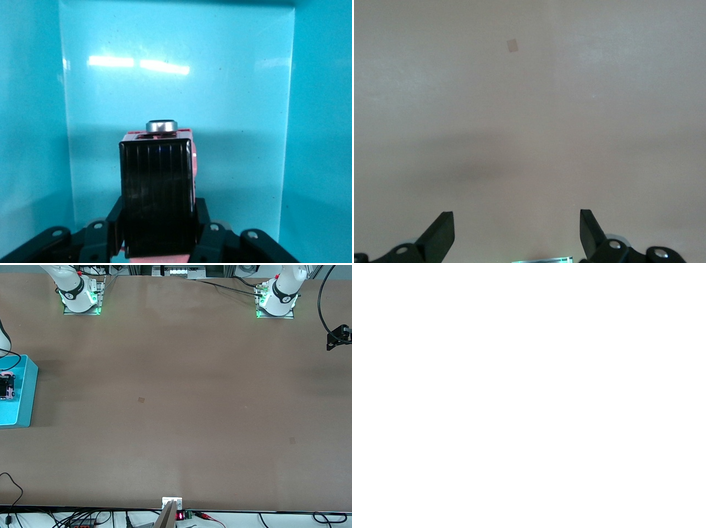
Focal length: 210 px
The toy located at [157, 189] is at a depth of 12 cm.
Of the spot at pixel [273, 190] and the spot at pixel [337, 94], the shallower in depth is the spot at pixel [337, 94].
The distance between the lens and the spot at pixel [188, 145] is 13 cm.
A straight line from the spot at pixel [132, 226] to the toy located at [157, 189] would be 3 cm long.
The picture puts the spot at pixel [61, 66] at a depth of 19 cm.
